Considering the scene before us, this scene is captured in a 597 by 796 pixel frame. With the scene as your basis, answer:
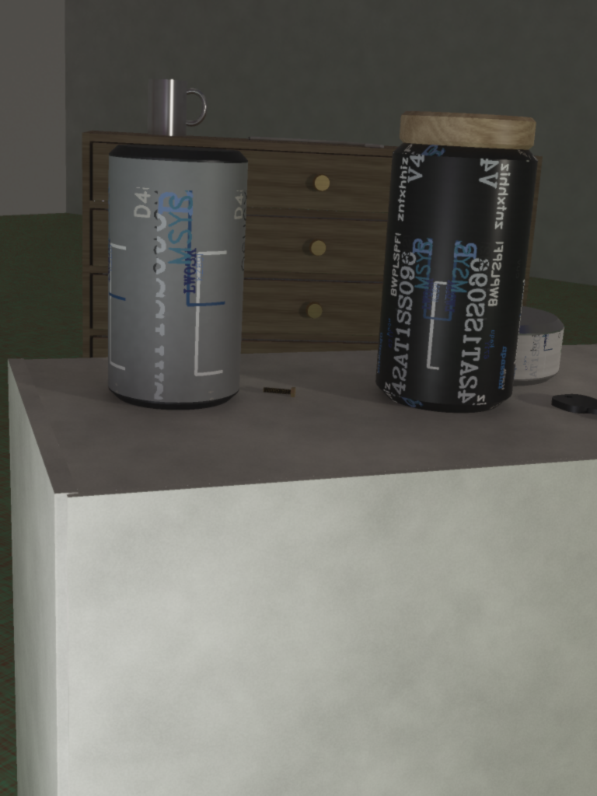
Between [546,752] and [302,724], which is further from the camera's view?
[546,752]

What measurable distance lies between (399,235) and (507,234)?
2.04 inches

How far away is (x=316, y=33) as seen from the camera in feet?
15.135

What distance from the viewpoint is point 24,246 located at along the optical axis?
14.120ft

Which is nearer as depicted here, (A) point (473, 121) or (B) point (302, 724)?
(B) point (302, 724)

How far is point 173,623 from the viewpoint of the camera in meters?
0.399

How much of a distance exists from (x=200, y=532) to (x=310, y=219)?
1.302 meters

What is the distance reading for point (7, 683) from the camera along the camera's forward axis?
1.015 m

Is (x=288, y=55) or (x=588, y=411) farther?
(x=288, y=55)

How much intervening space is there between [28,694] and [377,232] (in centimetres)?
124.7

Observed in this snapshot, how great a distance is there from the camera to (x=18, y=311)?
9.509 feet

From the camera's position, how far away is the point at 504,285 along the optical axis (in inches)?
19.44

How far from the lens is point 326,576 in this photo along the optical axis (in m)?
0.417

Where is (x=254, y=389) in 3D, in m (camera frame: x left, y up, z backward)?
(0.023, 0.004, -0.534)

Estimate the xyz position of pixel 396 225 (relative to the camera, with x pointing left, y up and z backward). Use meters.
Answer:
(-0.048, 0.085, -0.502)

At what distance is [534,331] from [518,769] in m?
0.230

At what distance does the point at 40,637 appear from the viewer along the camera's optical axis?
1.478ft
